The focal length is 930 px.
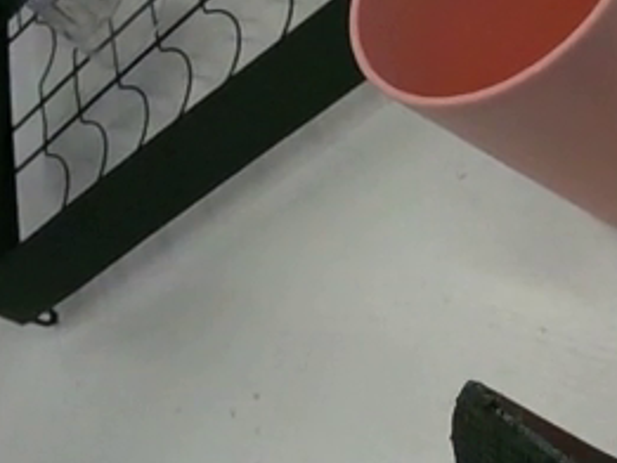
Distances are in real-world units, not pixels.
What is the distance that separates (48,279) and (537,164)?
0.291 meters

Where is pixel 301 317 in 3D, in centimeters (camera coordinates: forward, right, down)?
(42.3, -0.4, 3.9)

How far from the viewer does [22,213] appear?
22.53 inches

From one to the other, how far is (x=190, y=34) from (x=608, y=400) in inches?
13.10

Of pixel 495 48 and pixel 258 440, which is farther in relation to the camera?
pixel 258 440

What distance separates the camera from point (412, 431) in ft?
1.199

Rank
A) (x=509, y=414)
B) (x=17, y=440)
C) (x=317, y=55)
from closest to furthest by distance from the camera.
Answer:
1. (x=509, y=414)
2. (x=317, y=55)
3. (x=17, y=440)

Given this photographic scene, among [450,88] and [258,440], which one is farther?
[258,440]

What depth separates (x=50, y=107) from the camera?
1.982 ft

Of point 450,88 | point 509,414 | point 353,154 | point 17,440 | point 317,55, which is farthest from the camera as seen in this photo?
point 17,440

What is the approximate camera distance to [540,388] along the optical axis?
0.340 meters

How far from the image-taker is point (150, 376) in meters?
0.472

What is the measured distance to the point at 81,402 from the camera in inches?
19.64

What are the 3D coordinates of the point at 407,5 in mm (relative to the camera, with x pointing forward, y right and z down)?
(297, 30, -70)

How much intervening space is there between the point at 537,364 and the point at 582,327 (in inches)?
0.82

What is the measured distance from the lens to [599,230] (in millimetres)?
350

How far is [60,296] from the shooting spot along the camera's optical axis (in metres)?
0.500

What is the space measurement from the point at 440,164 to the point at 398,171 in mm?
21

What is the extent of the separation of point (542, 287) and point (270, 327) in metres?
0.132

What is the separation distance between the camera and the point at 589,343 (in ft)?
1.099

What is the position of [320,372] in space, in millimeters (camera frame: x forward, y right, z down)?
(405, 5, 61)

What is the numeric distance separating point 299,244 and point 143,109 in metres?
0.165

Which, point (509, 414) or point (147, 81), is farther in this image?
point (147, 81)
